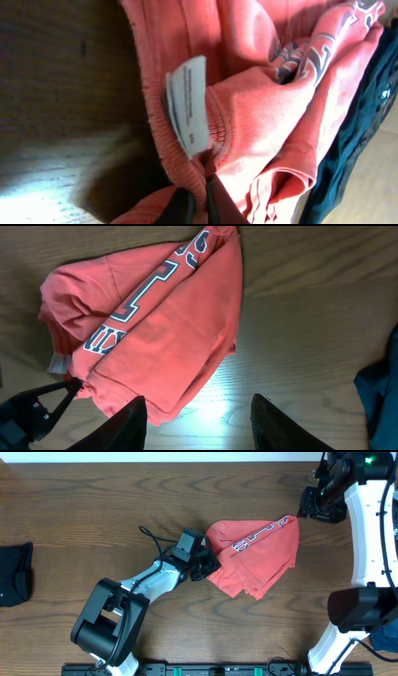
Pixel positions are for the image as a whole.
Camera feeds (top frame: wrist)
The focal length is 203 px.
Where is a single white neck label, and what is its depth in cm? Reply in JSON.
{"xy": [189, 106], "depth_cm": 8.1}
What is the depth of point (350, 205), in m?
0.67
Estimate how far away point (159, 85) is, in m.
0.09
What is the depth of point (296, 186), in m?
0.13
